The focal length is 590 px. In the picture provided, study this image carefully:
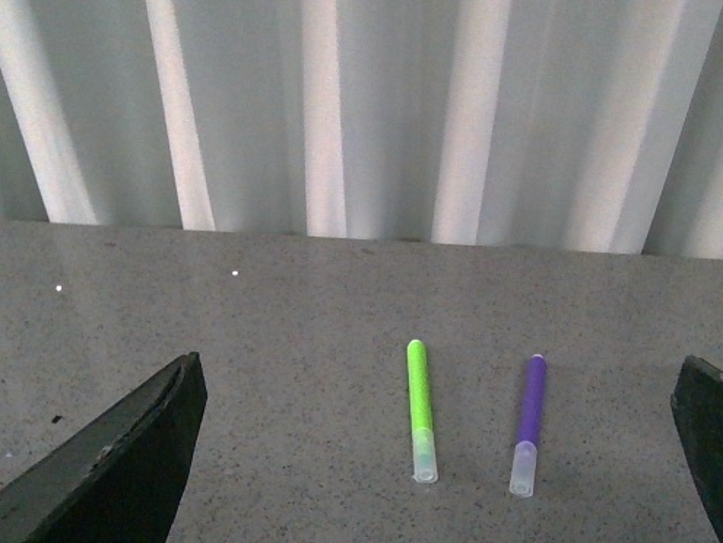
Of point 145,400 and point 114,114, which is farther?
point 114,114

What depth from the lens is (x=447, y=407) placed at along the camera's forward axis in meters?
0.46

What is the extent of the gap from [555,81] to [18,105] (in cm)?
55.9

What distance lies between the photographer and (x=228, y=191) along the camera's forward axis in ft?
2.19

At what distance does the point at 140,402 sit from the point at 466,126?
0.55 meters

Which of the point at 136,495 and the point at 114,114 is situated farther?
the point at 114,114

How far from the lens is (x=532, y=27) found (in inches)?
21.35

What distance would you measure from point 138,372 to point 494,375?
0.969 ft

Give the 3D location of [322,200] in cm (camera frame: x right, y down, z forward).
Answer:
(-4.4, -8.0, 66.2)

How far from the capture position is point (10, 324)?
0.54m

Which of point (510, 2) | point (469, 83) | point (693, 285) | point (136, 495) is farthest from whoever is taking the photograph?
point (693, 285)

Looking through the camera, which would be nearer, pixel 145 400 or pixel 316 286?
pixel 145 400

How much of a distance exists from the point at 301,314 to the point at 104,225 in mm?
301

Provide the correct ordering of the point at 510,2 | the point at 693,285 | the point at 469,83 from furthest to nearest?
the point at 693,285
the point at 469,83
the point at 510,2

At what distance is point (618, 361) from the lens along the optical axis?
0.51 metres

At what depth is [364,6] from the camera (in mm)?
539

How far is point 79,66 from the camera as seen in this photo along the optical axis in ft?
1.98

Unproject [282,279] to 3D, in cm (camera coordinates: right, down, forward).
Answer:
(-8.1, 0.8, 60.8)

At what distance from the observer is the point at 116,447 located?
2.94 inches

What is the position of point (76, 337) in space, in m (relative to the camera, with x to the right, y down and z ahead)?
(-0.251, 0.059, 0.523)

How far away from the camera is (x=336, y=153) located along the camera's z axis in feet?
2.03

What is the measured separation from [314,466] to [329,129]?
345mm

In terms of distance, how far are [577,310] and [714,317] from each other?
0.457 feet
